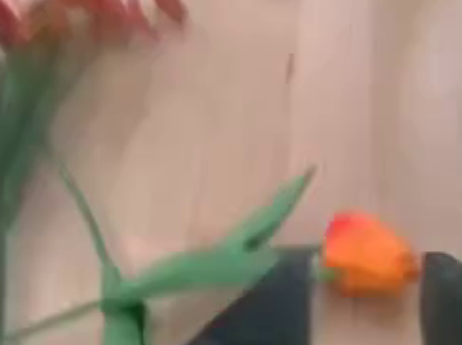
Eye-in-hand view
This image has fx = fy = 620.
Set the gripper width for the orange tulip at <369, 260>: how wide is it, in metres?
0.038 metres, roughly.
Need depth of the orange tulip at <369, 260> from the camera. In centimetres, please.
I'd say 25.7 centimetres.
